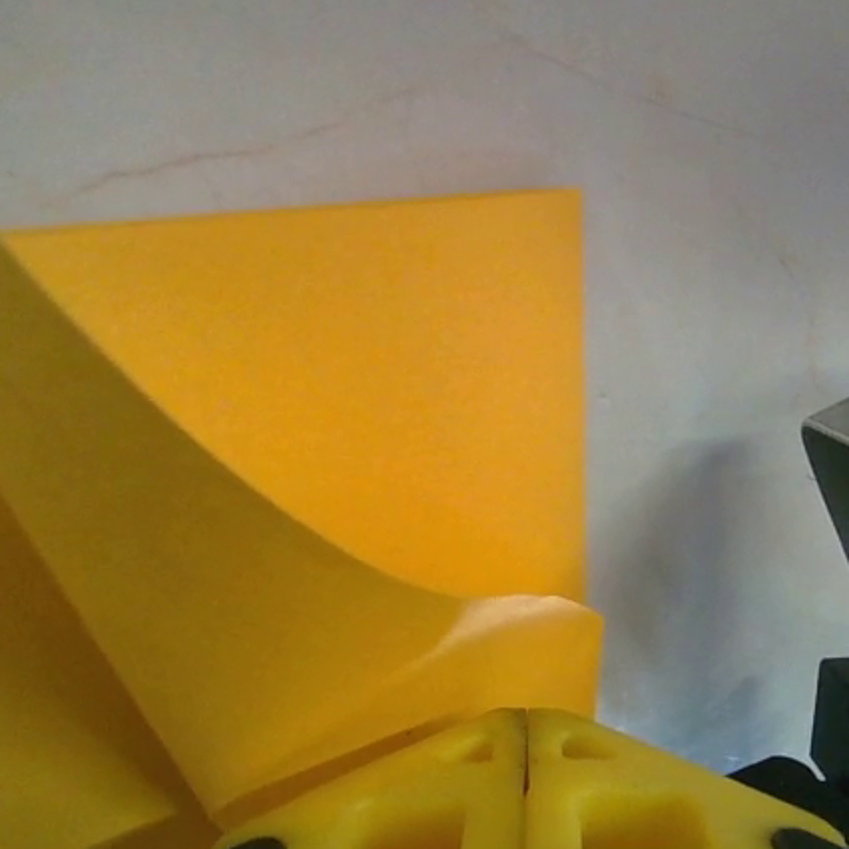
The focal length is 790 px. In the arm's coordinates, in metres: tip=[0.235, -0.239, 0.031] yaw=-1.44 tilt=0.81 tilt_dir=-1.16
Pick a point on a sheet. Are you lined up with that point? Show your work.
Sheet: at (337, 381)
Spot straight below the gripper: (441, 700)
Offset right in the picture ≈ -0.013 m
Offset up in the picture ≈ 0.044 m
Picture right, in the arm's axes = (cos(yaw), sin(yaw)) = (cos(-1.44), sin(-1.44)) = (0.130, -0.991)
Picture up, in the arm's axes = (-sin(yaw), cos(yaw)) = (0.991, 0.130)
Move = offset right × picture right + offset up × picture up = -0.013 × (0.130, -0.991) + 0.044 × (0.991, 0.130) = (0.042, 0.019) m
Goal = tip + move = (0.235, -0.239) + (0.042, 0.019) = (0.277, -0.220) m
Length of the move = √(0.042² + 0.019²) = 0.046 m
Lined up (within 0.02 m)? 0.046 ≥ 0.02, so no
